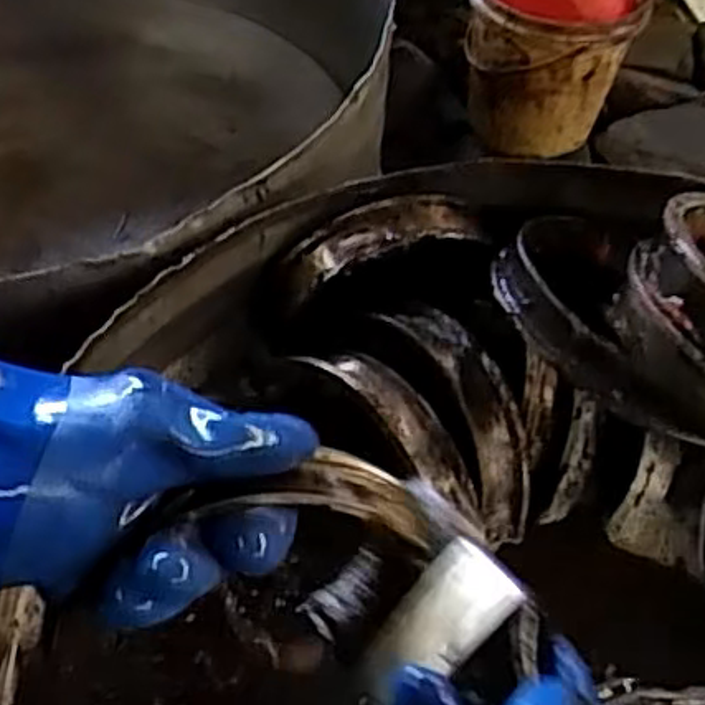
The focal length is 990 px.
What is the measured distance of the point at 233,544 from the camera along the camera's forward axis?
0.349 metres

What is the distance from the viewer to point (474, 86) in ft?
3.531

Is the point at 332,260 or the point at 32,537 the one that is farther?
the point at 332,260

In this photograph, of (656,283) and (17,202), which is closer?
(656,283)

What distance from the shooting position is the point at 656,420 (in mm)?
513

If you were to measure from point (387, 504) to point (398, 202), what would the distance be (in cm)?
25.1

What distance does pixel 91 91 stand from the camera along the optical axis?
0.960 m

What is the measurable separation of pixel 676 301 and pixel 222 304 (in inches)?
10.63

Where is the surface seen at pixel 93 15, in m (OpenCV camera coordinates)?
(-0.268, -0.348, 1.000)

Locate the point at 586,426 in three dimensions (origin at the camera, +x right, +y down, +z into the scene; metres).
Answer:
(0.127, 0.040, 0.554)

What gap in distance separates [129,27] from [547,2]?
16.38 inches

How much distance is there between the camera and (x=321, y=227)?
59.9cm

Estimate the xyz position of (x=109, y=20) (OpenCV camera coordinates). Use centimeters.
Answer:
(-25.1, -34.2, 99.9)

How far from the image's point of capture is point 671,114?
3.811 feet

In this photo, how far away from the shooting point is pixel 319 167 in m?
0.647

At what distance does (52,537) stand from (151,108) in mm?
675

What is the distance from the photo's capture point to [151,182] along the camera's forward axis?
2.800ft

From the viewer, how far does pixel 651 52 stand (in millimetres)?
1230

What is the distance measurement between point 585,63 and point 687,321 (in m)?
0.589

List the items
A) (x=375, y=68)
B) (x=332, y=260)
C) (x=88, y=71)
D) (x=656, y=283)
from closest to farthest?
(x=656, y=283) → (x=332, y=260) → (x=375, y=68) → (x=88, y=71)

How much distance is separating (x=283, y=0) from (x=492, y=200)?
17.33 inches

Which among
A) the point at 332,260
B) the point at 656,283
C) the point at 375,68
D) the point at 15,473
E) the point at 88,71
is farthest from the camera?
the point at 88,71

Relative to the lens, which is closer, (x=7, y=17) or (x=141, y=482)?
(x=141, y=482)
